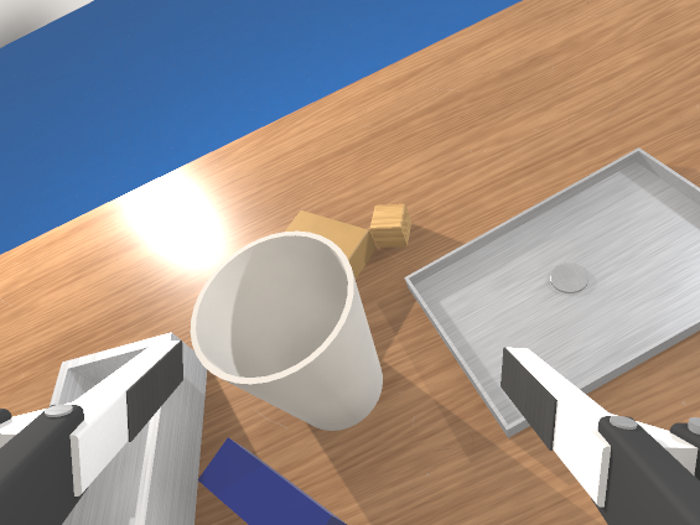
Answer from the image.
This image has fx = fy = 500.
The estimated distance from the coin at (569,277) to the cup at (285,325) is 17.8 centimeters.
The direct distance between the block at (273,505) and the tray at (628,300) works out to 23.1 centimeters.
Taking depth into account, point (248,307) and point (435,3) are 242.8 centimeters apart.
The distance separating point (87,273) and point (647,284) is roughly 45.6 centimeters.
Checking the cup at (285,325) against point (435,3), the farther from the camera turns out to be point (435,3).
Of the coin at (569,277) and the block at (273,505), the more remote from the camera is the coin.
